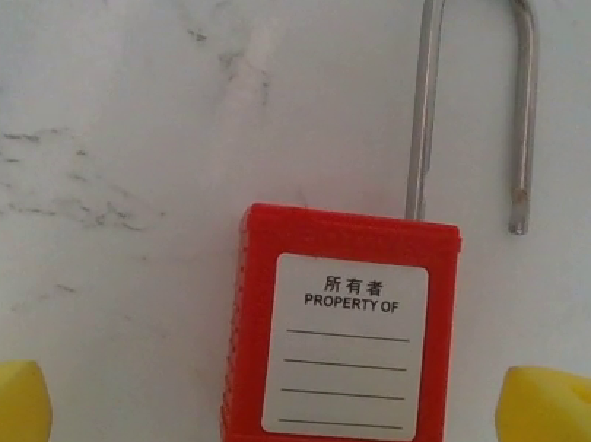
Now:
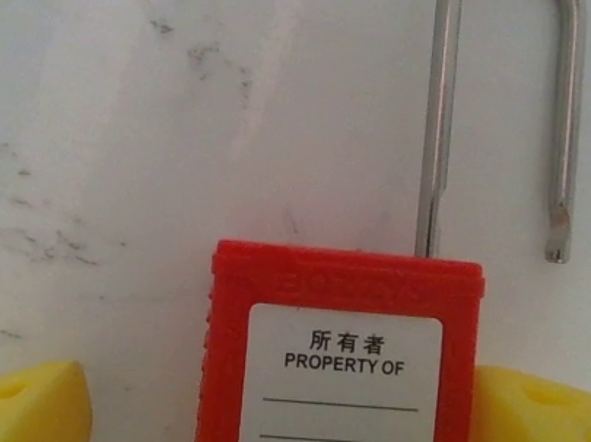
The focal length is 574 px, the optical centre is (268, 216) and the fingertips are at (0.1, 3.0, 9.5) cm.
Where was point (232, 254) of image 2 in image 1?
[263, 214]
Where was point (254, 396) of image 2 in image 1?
[280, 327]
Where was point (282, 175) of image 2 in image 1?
[295, 159]
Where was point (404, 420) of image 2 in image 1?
[399, 349]
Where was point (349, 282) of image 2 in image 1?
[356, 238]
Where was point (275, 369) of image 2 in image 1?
[296, 306]
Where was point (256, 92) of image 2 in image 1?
[274, 91]
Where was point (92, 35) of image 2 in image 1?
[140, 41]
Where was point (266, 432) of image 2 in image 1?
[289, 357]
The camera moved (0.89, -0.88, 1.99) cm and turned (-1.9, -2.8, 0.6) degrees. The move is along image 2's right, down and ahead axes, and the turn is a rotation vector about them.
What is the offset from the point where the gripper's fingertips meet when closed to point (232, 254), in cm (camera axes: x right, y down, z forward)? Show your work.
In image 1: (263, 214)
Lens distortion: small
With the camera's turn undone = (263, 214) rotated by (1.9, 2.8, -0.6) degrees = (291, 195)
Shift in x = 291 - 232 = 59 px
Pixels from centre = 291 - 268 = 23 px
Depth = (focal length * move right - pixels from centre * move ahead) / shift = (574 * 0.89 - 23 * 1.99) / 59 = (510.86 - 45.77) / 59 = 465.09 / 59 = 7.9 cm
Right of the camera = (x - centre x) * depth / focal length = (232 - 268) * 7.9 / 574 = -0.5 cm
Down from the camera = (y - centre y) * depth / focal length = (254 - 216) * 7.9 / 574 = 0.5 cm
Offset = (right, down, depth) - fingertips = (-0.5, 0.5, 7.9) - (0.1, 3.0, 9.5) = (-0.6, -2.5, -1.6) cm
Would closing now pinch that exact spot? no
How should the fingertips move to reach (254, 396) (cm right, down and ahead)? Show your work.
In image 1: (280, 327)
Lens distortion: small
With the camera's turn undone = (280, 327) rotated by (1.9, 2.8, -0.6) degrees = (309, 307)
Shift in y = 307 - 396 = -89 px
Pixels from centre = 307 - 216 = 91 px
Depth = (focal length * move down - pixels from centre * move ahead) / shift = (574 * (-0.88) - 91 * 1.99) / (-89) = (-505.12 - 181.09) / (-89) = -686.21 / (-89) = 7.7 cm
Right of the camera = (x - centre x) * depth / focal length = (254 - 268) * 7.7 / 574 = -0.2 cm
Down from the camera = (y - centre y) * depth / focal length = (396 - 216) * 7.7 / 574 = 2.4 cm
Offset = (right, down, depth) - fingertips = (-0.2, 2.4, 7.7) - (0.1, 3.0, 9.5) = (-0.3, -0.6, -1.8) cm
Would closing now pinch that exact spot? maybe
